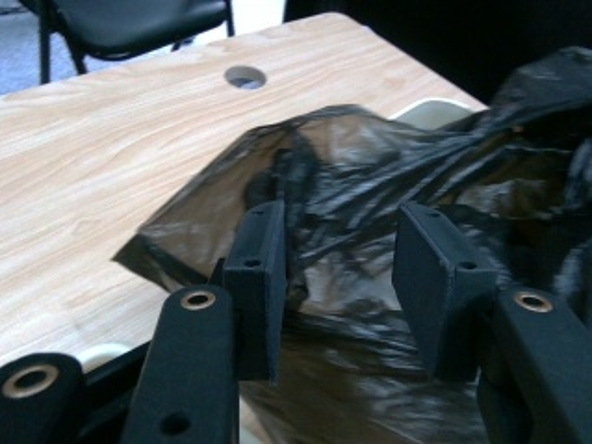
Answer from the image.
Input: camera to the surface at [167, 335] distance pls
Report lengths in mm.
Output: 63 mm
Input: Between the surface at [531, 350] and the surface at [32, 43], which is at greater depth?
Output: the surface at [32, 43]
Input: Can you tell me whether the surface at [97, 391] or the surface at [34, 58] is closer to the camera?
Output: the surface at [97, 391]
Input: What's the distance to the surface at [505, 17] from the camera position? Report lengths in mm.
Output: 1133 mm
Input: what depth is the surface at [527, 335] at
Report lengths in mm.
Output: 62 mm
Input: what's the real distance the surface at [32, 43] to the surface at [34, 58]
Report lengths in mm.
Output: 102 mm
